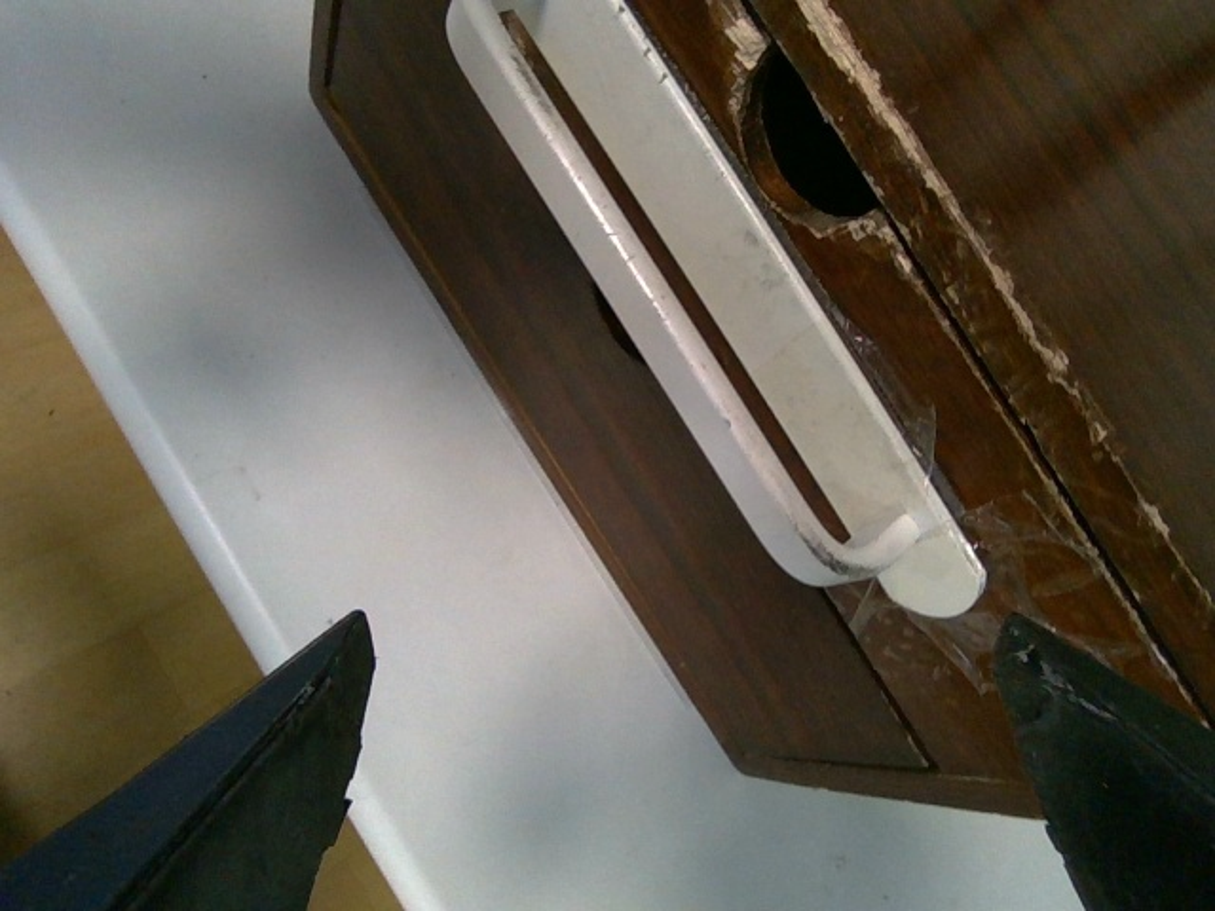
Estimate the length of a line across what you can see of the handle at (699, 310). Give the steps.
Actual size ≈ 4.0 cm
Endpoints: (640, 349), (786, 256)
Size in pixels = √((786 - 640)² + (349 - 256)²) = 173 px
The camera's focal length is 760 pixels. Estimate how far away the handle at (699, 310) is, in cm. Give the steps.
Distance from the camera = focal length · actual size / size in pixels = 760 · 4.0 / 173 = 17.6 cm
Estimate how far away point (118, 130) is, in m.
0.30
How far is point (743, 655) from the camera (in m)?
0.27
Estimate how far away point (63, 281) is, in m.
0.28
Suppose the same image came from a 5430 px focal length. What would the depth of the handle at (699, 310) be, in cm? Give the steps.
Distance from the camera = focal length · actual size / size in pixels = 5430 · 4.0 / 173 = 125.5 cm
